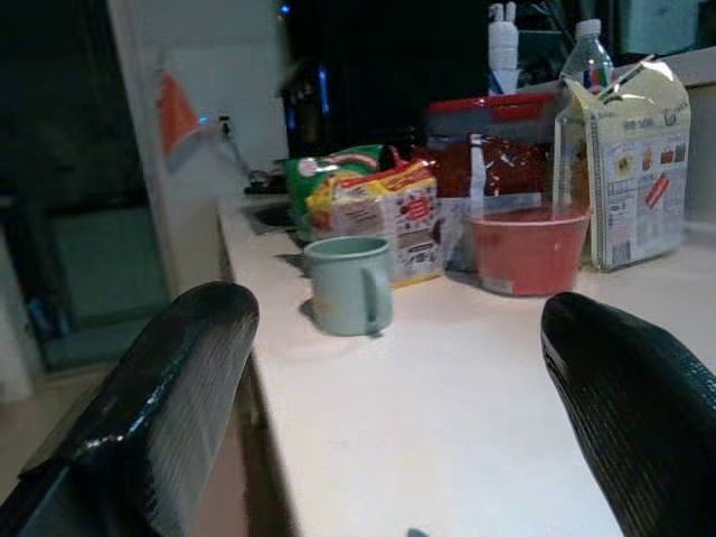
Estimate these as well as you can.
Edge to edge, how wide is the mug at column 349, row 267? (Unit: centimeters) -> 7.1
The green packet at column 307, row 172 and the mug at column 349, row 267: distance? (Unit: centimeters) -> 22.2
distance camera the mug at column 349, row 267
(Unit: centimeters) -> 40.3
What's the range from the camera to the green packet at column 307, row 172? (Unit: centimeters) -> 57.9
